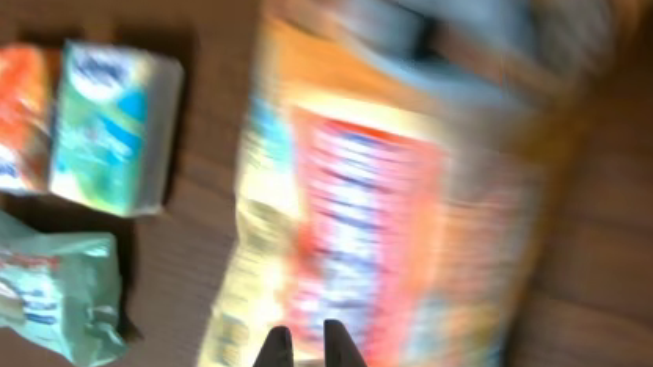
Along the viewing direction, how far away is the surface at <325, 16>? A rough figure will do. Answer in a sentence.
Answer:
From the viewpoint of this photo, the surface at <325, 16> is 18cm away.
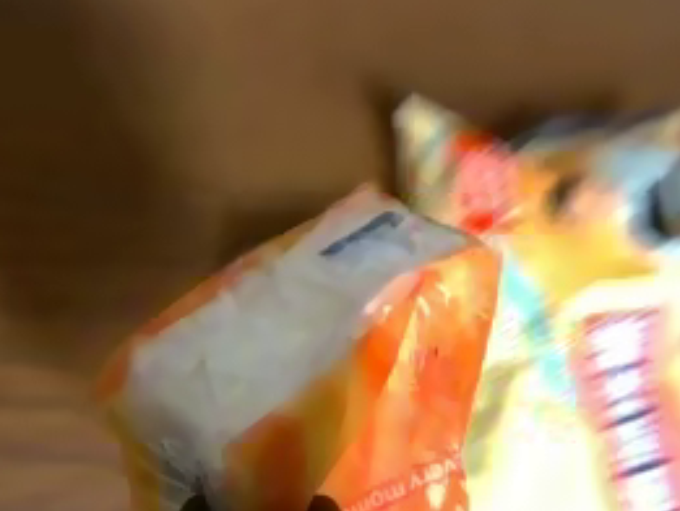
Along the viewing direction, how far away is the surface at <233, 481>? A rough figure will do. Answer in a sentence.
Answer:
From the viewpoint of this photo, the surface at <233, 481> is 8cm away.
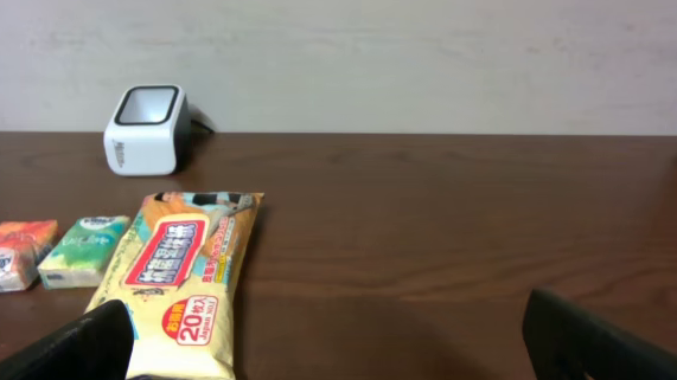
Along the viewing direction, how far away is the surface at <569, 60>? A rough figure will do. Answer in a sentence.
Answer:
From the viewpoint of this photo, the surface at <569, 60> is 56cm away.
